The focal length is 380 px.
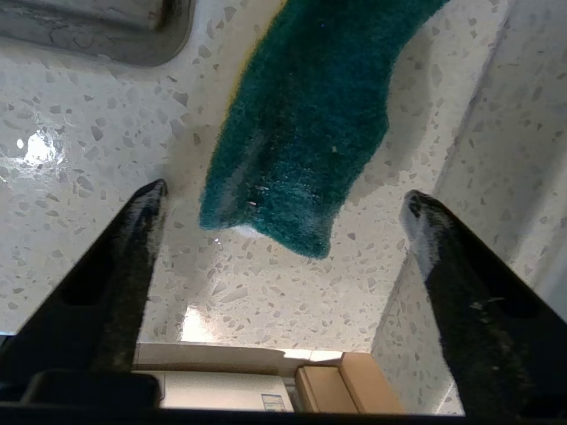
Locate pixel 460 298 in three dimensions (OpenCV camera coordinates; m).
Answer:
(0.042, 0.020, 0.093)

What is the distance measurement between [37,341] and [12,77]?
82 millimetres

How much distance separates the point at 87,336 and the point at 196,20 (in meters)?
0.091

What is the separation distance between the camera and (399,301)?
0.541 feet

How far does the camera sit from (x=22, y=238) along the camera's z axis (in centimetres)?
12.1

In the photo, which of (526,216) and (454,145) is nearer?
(526,216)

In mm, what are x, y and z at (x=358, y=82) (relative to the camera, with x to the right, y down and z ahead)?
(21, -36, 108)

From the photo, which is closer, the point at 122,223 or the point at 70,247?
the point at 122,223

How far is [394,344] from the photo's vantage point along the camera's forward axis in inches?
6.52

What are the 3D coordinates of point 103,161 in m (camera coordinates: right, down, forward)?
(-0.058, -0.017, 0.119)

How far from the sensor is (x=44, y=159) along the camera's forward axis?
0.114 metres

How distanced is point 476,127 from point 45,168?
0.146m

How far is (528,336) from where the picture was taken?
77 millimetres

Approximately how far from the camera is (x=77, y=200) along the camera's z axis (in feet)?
0.398

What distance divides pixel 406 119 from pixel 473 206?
38mm

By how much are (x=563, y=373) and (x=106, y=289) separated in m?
0.088

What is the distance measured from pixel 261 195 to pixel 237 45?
0.153 feet

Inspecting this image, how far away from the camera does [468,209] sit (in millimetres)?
138

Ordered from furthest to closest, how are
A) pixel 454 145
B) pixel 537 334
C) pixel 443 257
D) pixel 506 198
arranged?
pixel 454 145 > pixel 506 198 > pixel 443 257 > pixel 537 334

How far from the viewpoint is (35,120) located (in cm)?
10.9

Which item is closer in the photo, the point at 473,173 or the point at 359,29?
the point at 359,29

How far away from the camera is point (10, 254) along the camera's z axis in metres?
0.122

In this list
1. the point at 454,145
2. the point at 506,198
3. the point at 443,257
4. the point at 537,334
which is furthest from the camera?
the point at 454,145
